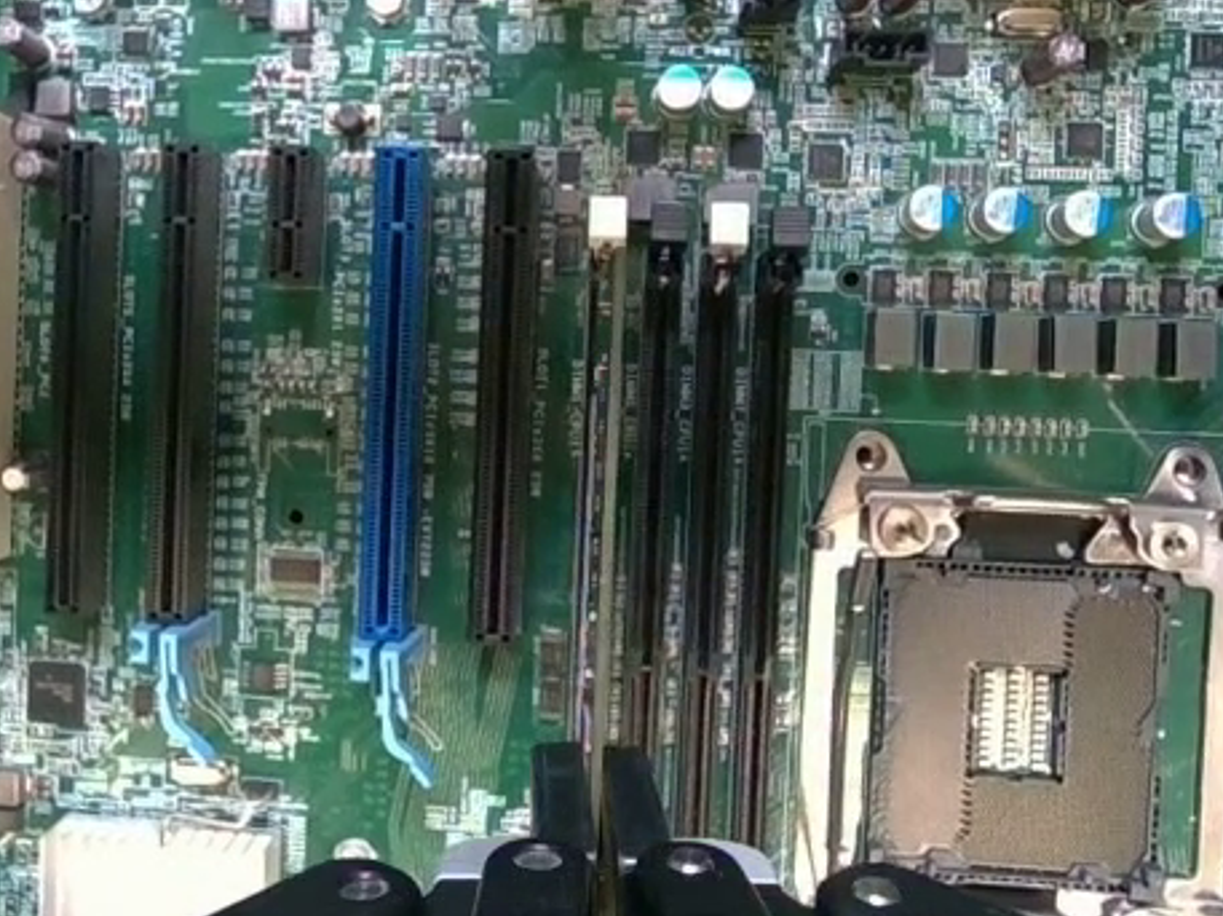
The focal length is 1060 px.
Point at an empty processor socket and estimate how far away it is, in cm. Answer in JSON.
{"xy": [1020, 689], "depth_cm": 19.1}
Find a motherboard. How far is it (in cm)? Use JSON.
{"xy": [298, 451], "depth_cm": 20.4}
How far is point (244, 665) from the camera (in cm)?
20.5
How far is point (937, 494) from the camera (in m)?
0.19
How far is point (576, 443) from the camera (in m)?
0.20
